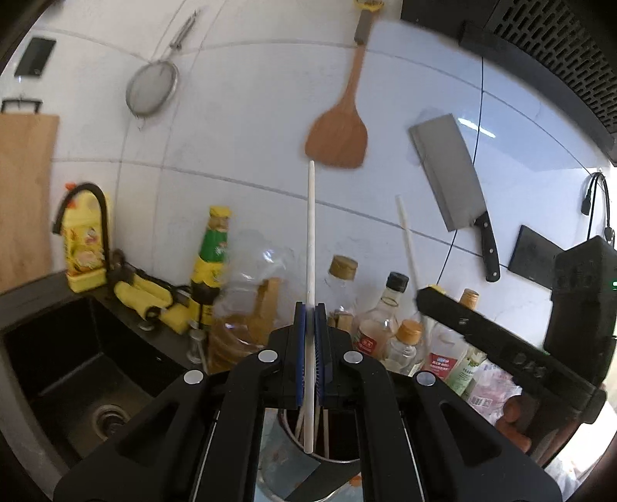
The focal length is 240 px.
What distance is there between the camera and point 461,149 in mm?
292

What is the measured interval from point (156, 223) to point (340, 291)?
44.3cm

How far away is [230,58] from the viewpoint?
352 mm

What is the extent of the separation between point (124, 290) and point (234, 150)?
0.40 m

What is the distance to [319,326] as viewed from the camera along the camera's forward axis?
10.1cm

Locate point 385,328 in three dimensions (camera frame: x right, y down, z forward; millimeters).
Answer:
(117, 116, 331)

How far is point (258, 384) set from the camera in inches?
2.51

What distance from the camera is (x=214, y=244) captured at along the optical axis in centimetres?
37.4

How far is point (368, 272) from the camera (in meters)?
0.39

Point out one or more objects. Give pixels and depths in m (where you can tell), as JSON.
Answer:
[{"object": "wooden spatula", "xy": [339, 131], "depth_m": 0.341}, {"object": "round utensil holder", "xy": [347, 462]}, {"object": "white chopstick", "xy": [311, 232]}, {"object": "cleaver", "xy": [451, 178], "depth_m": 0.314}, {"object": "black sink", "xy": [69, 371]}, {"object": "strainer", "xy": [152, 93], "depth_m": 0.362}]

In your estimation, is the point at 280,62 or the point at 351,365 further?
the point at 280,62

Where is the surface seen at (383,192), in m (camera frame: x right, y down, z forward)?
(0.120, -0.093, 0.355)

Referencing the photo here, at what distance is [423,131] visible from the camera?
0.31m

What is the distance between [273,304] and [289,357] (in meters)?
0.23

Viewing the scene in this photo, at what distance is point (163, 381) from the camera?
1.207ft

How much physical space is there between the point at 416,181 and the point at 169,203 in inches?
19.25

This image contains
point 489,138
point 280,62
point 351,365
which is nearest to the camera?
point 351,365
